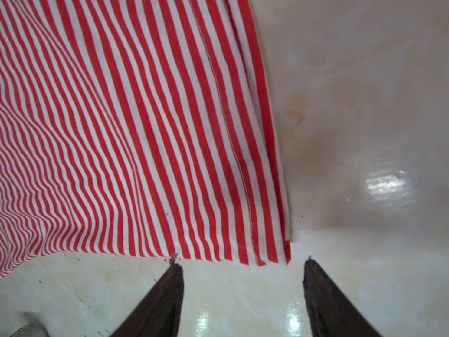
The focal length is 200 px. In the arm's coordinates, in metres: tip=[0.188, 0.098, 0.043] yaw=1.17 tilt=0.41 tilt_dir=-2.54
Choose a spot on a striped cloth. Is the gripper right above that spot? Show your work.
Striped cloth: pixel (120, 153)
Going straight down, the gripper lands at: (259, 233)
Offset right in the image ≈ -0.102 m
Offset up in the image ≈ 0.038 m
Image right, in the arm's axes = (cos(yaw), sin(yaw)) = (cos(1.17), sin(1.17)) = (0.390, 0.921)
Image up, in the arm's axes = (-sin(yaw), cos(yaw)) = (-0.921, 0.390)
Move = offset right × image right + offset up × image up = -0.102 × (0.390, 0.921) + 0.038 × (-0.921, 0.390) = (-0.075, -0.079) m
Target = tip + move = (0.188, 0.098) + (-0.075, -0.079) = (0.113, 0.019) m
Distance to move = √((-0.075)² + (-0.079)²) = 0.109 m
Lined up (within 0.02 m)? 0.109 ≥ 0.02, so no
